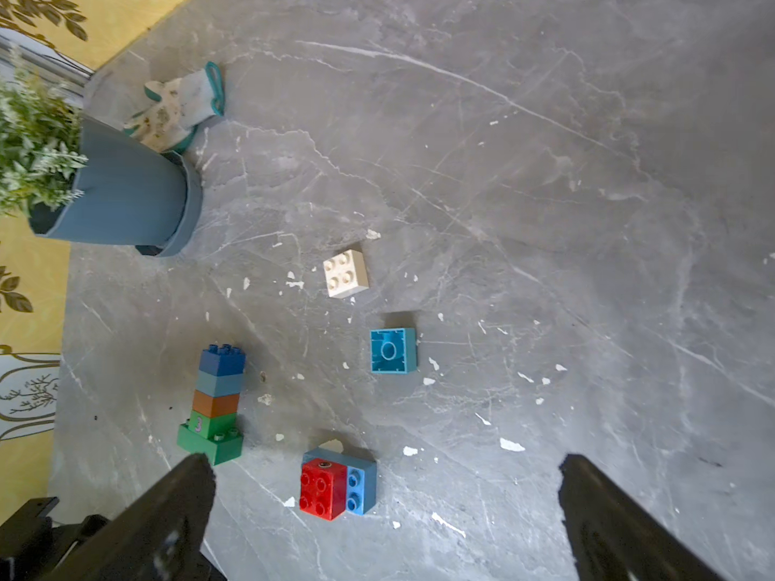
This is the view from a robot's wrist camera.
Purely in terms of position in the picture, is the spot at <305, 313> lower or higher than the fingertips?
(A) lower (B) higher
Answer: (B) higher
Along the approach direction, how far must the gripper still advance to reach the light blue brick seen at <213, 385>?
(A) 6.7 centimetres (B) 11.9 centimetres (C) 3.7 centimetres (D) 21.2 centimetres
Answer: (D) 21.2 centimetres
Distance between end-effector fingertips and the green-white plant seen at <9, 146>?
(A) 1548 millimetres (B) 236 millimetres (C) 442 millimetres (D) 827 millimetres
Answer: (C) 442 millimetres
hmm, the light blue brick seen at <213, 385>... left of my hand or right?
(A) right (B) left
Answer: (B) left
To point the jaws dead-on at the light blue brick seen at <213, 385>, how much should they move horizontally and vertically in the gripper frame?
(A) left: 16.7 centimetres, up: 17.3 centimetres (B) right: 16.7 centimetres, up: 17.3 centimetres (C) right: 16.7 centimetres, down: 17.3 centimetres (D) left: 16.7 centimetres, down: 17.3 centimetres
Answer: (D) left: 16.7 centimetres, down: 17.3 centimetres
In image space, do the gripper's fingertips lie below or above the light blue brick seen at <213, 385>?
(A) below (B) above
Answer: (A) below
